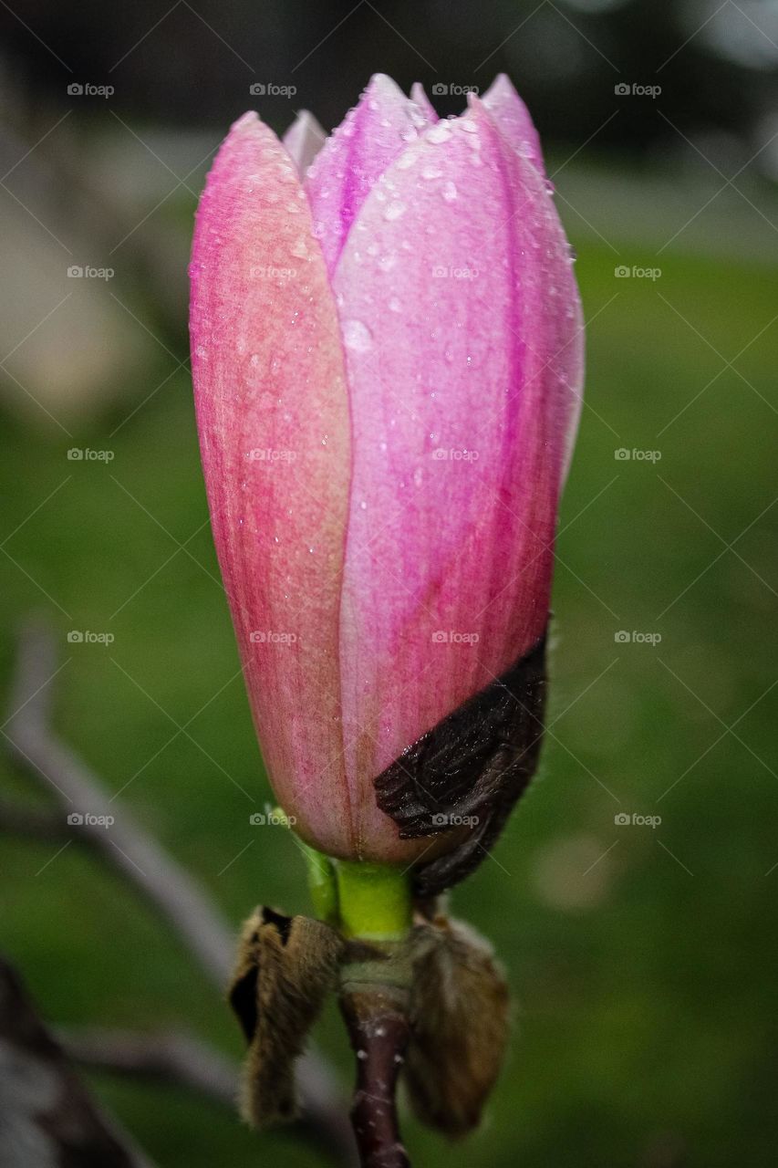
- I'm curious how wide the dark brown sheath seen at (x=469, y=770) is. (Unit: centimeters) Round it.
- 1 centimeter
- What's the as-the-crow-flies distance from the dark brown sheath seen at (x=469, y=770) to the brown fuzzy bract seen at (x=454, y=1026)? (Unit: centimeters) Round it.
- 3 centimeters
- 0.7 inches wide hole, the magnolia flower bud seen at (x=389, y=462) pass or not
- No
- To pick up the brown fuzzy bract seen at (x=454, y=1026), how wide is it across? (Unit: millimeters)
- 10 millimeters
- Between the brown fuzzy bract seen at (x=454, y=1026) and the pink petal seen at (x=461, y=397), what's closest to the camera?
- The pink petal
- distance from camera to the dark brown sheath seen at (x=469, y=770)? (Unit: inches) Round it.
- 6 inches
